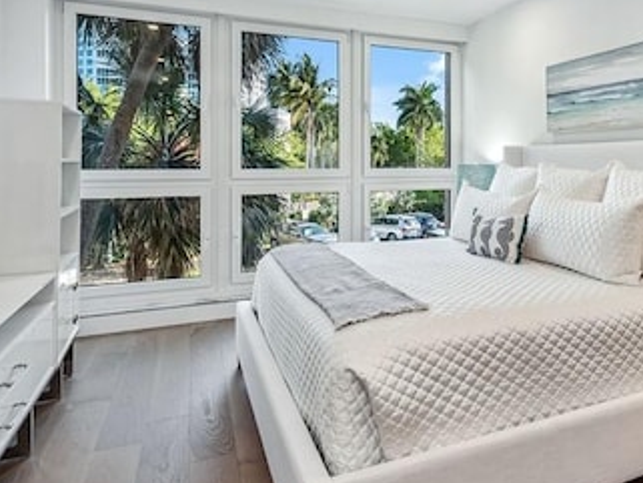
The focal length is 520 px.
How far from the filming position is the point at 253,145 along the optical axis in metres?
4.27

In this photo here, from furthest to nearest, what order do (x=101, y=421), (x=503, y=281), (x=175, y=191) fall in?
(x=175, y=191) > (x=101, y=421) > (x=503, y=281)

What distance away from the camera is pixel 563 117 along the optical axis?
3165 mm

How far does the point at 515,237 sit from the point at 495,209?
28 cm

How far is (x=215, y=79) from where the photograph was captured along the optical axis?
4.10 meters

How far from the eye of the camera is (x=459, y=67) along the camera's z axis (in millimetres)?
4539

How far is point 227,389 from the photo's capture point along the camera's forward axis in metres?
3.00

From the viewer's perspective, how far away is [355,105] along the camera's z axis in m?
4.39

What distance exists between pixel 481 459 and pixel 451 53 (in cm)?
390

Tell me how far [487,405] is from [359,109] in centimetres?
325

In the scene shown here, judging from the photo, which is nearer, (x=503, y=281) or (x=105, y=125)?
(x=503, y=281)

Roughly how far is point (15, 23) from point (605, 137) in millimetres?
3764

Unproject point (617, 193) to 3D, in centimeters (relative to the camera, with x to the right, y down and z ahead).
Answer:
(147, -23, 231)

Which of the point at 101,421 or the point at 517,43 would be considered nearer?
the point at 101,421

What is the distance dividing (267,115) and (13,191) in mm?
1955

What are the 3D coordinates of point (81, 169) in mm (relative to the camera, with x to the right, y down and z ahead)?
(-1539, -520, 3836)

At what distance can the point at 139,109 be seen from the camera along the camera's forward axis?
405 centimetres

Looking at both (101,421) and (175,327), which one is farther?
(175,327)

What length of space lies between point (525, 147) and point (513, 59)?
2.56ft

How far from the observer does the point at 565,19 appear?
3.12 meters

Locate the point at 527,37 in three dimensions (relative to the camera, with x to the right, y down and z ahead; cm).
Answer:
(157, -156, 354)

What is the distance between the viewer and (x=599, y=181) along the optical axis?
8.22 ft

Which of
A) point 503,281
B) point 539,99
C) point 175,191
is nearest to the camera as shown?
point 503,281
